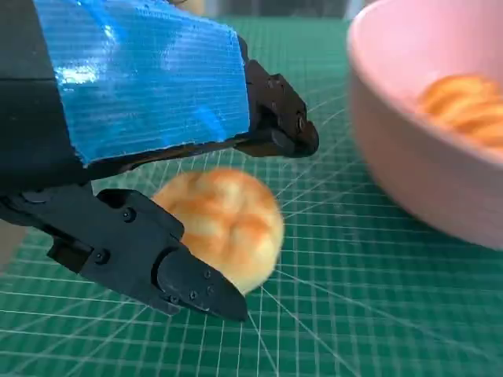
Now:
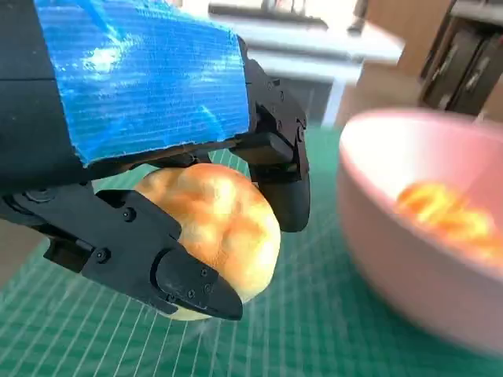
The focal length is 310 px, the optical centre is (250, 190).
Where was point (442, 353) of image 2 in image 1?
[458, 254]
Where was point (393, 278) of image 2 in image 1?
[406, 189]
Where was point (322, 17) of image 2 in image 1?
out of view
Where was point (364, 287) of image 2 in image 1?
[380, 197]
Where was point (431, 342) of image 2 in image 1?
[447, 245]
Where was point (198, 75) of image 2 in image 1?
moved
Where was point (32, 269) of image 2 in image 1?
hidden
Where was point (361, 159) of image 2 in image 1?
[376, 56]
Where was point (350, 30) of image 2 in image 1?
out of view
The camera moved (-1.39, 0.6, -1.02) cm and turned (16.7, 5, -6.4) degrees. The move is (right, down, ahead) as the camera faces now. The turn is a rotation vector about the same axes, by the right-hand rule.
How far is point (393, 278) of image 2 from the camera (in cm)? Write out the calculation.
In image 1: (406, 189)
Lens distortion: small
Without the rotation = (406, 189) rotated by (-16.7, -5, 6.4) degrees = (374, 296)
Disparity in x = 374 - 393 = -19 px
Pixels from centre = 374 - 250 = 124 px
Depth = (focal length * move right - pixels from centre * move ahead) / disparity = (310 * (-1.39) - 124 * (-1.02)) / (-19) = (-430.9 - (-126.48)) / (-19) = -304.42 / (-19) = 16.0 cm
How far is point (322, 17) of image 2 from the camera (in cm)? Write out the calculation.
In image 1: out of view, so can't triangulate
Depth ≈ 120.3 cm
